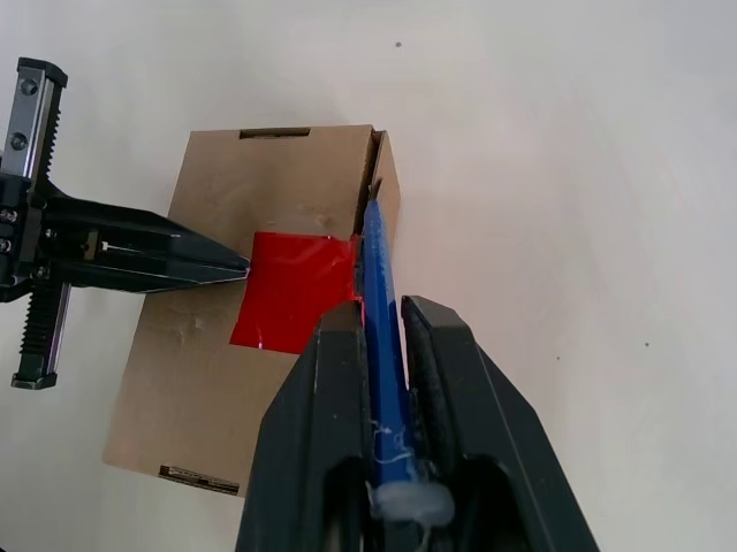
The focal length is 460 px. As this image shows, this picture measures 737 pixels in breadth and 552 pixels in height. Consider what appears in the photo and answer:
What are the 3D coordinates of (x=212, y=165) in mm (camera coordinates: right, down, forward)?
(-65, -49, 201)

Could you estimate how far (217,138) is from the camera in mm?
205

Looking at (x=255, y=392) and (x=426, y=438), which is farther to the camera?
(x=255, y=392)

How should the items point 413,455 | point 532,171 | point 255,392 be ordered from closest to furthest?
1. point 413,455
2. point 255,392
3. point 532,171

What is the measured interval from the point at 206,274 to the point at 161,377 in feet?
0.146

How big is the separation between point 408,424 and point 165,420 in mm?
136

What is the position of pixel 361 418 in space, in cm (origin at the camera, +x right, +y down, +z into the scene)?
(0.0, 1.9, 6.1)

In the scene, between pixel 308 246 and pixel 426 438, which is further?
pixel 308 246

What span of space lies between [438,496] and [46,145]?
18.5 centimetres

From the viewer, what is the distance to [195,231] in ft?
0.635

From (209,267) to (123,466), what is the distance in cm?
8.2

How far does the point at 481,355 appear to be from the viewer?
0.234ft

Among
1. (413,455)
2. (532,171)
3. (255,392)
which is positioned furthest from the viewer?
(532,171)

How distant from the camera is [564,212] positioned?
0.220 metres

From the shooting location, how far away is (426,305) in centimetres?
8.7

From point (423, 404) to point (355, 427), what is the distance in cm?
1.4

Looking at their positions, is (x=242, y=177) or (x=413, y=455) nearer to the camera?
(x=413, y=455)

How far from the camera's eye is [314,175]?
186 mm

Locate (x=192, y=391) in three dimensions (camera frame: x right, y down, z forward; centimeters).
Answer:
(-6.3, 4.4, 17.1)

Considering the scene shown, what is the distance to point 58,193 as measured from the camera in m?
0.176

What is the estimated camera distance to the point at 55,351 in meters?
0.186

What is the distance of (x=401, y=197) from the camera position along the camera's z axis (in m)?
0.243

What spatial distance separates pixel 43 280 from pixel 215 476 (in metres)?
0.102
